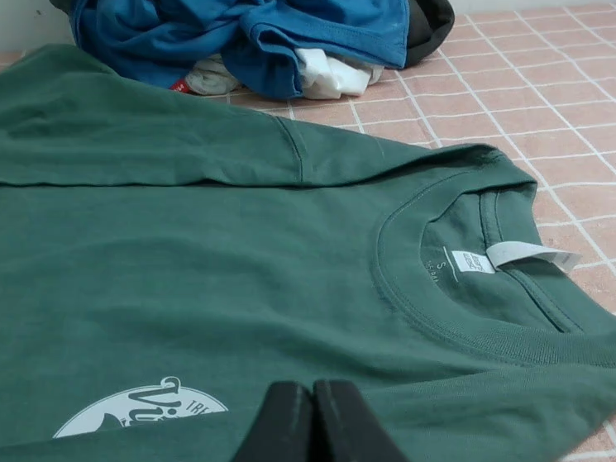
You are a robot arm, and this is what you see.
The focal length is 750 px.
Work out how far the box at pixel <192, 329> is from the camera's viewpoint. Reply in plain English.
No box in view, so I can't say.
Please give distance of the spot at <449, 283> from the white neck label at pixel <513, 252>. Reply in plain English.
I get 0.043 m.
